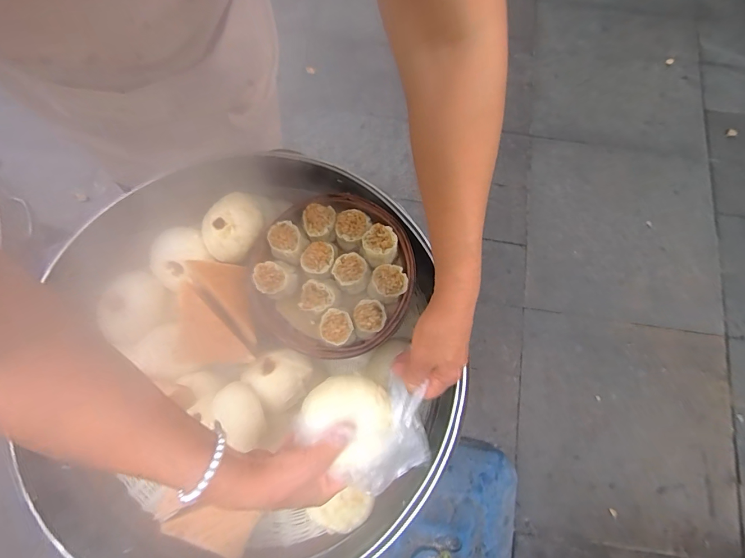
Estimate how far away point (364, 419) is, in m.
0.362
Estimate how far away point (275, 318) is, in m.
0.411
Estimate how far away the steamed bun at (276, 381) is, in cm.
46.5
